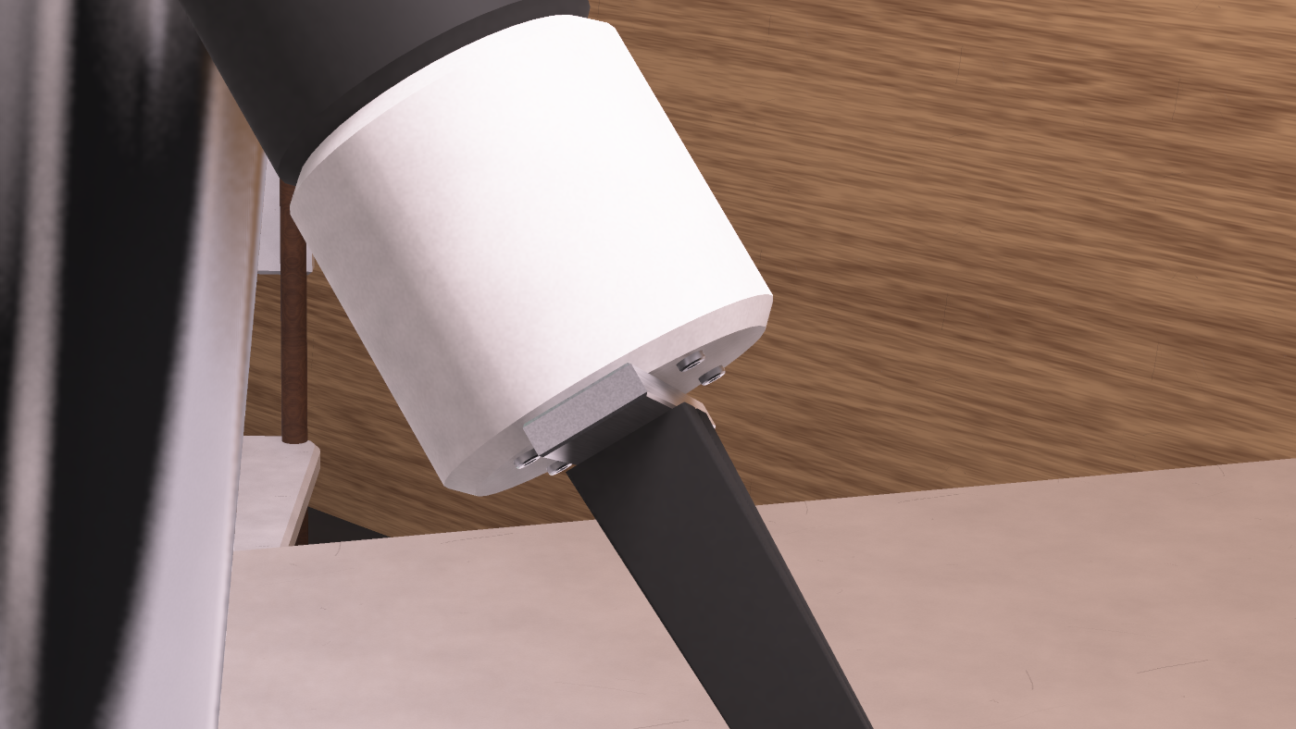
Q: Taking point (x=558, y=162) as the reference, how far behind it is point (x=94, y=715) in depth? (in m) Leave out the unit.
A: 0.20
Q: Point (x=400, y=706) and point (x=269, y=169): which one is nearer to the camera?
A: point (x=400, y=706)
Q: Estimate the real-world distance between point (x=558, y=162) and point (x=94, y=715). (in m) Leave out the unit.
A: 0.26
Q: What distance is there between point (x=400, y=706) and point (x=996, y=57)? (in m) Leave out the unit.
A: 1.95
